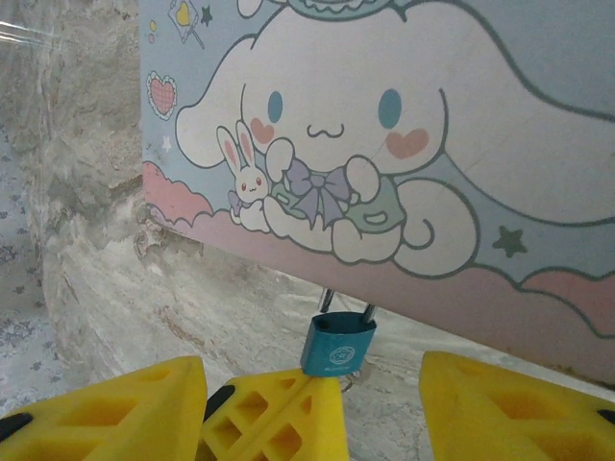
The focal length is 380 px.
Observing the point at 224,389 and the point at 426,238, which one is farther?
the point at 224,389

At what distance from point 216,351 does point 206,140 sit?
0.190 meters

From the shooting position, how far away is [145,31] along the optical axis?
0.418 feet

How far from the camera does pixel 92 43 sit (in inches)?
12.76

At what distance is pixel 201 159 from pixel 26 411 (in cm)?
7.9

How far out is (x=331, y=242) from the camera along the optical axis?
9.2 cm

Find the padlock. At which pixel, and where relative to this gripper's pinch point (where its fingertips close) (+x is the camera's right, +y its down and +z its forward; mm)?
(338, 346), offset (9, 5, 38)

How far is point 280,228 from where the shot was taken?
103mm

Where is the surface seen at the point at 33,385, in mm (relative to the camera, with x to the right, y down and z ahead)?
(-403, 226, 543)

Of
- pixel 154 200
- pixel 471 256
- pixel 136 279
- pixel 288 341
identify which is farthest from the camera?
pixel 136 279

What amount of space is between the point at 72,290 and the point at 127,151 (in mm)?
229

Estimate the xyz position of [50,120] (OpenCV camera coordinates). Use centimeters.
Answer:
(-28.6, -12.3, 41.1)

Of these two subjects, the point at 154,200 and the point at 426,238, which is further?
the point at 154,200

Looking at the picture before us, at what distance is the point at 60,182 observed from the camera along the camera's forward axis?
16.47 inches

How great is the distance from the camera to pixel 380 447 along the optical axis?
0.187 metres

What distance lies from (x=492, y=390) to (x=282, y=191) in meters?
0.065

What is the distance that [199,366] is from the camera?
0.297 ft

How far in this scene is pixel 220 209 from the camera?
120 mm
